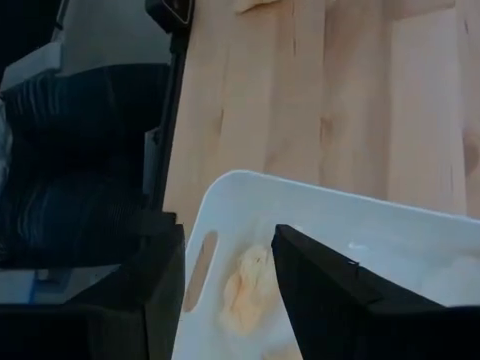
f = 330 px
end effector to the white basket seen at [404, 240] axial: 9.1 centimeters
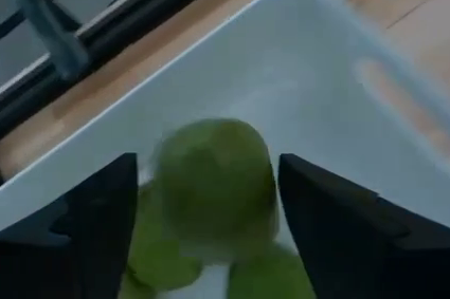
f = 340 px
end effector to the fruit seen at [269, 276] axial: 2.7 centimeters
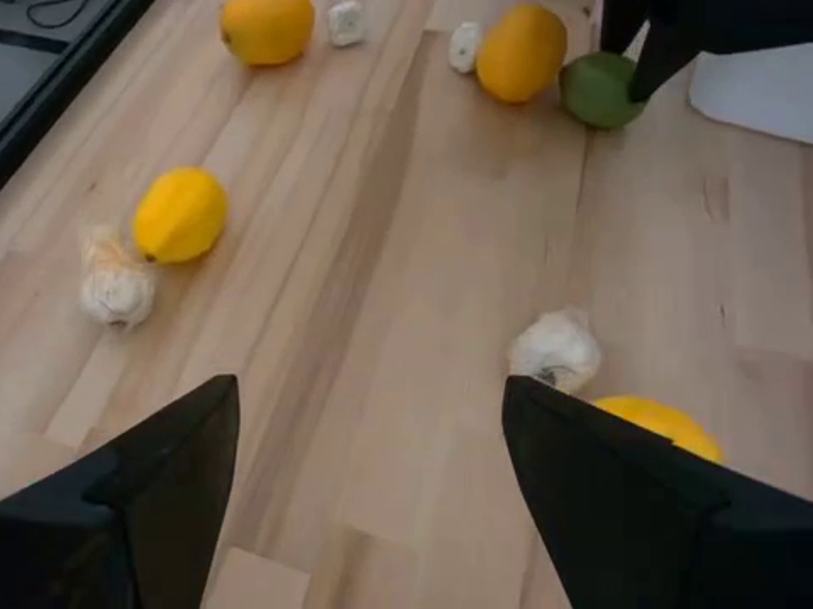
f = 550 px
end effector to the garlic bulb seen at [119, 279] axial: 19.5 centimeters
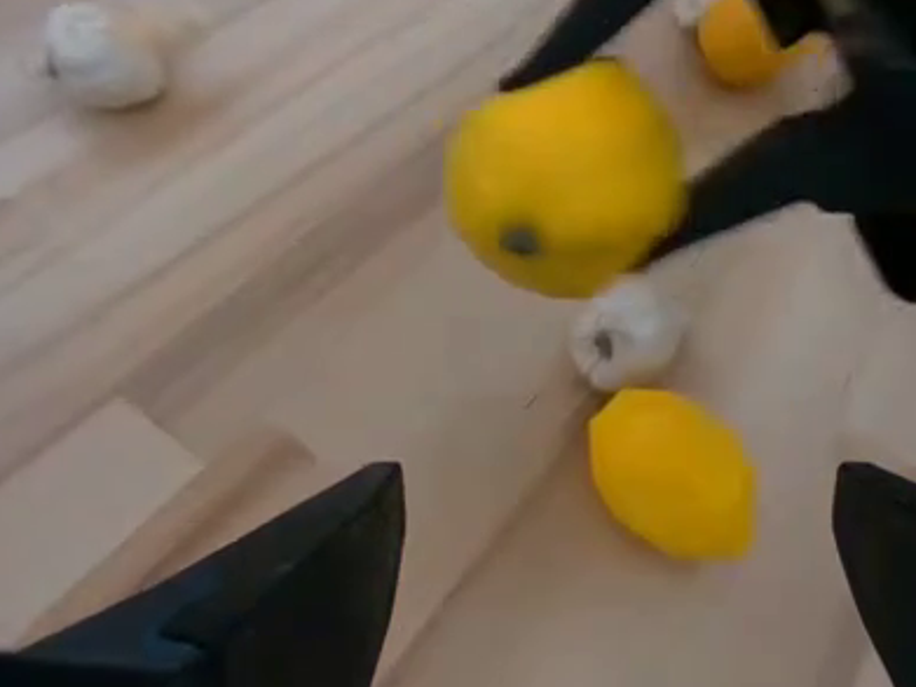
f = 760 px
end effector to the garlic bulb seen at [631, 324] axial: 18.0 centimeters
